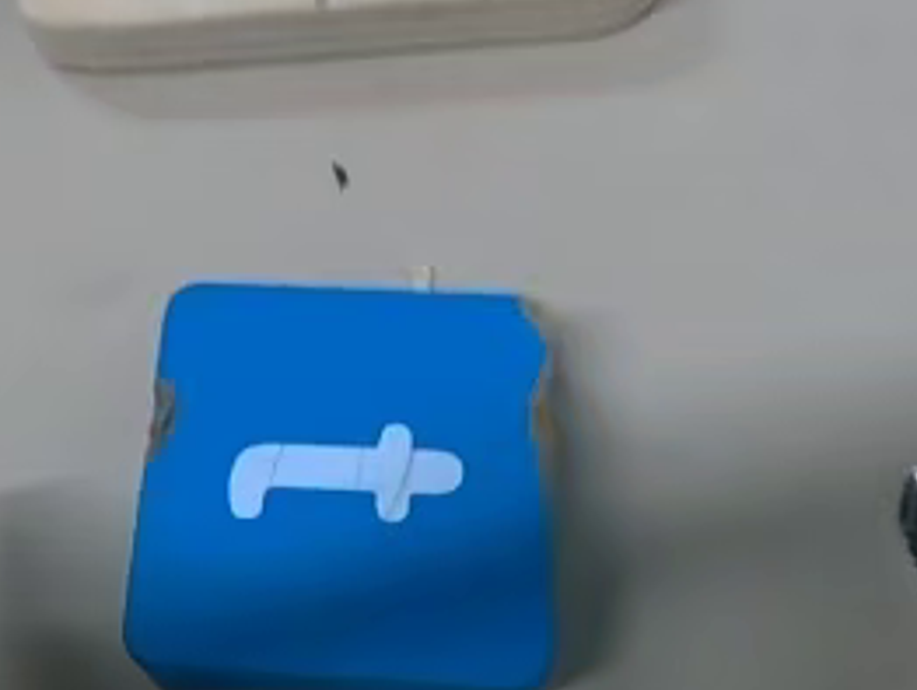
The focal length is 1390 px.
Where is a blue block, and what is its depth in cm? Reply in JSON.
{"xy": [341, 516], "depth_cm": 10.7}
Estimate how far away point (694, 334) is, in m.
0.123
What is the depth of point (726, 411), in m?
0.119
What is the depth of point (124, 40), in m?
0.138
